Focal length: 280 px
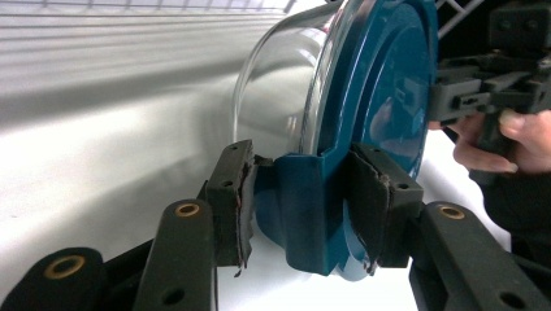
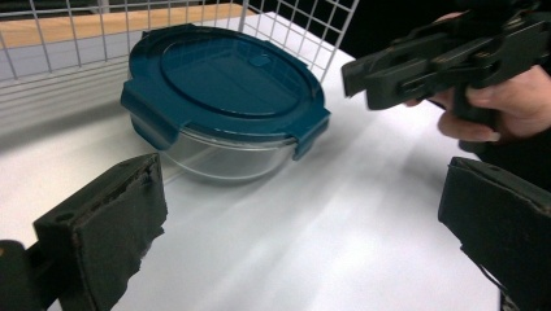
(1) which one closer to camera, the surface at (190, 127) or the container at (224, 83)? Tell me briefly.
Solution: The surface at (190, 127) is the nearer one.
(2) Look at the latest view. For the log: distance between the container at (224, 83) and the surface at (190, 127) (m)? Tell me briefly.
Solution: Around 0.052 m, point to point.
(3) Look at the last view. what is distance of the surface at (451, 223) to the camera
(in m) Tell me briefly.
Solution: About 0.084 m from the camera.
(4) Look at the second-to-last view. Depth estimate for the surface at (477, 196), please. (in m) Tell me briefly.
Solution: Approximately 0.418 m.
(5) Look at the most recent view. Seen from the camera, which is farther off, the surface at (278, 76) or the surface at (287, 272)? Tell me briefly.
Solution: Farther: the surface at (278, 76)
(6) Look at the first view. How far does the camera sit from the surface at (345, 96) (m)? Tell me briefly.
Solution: 0.087 m.
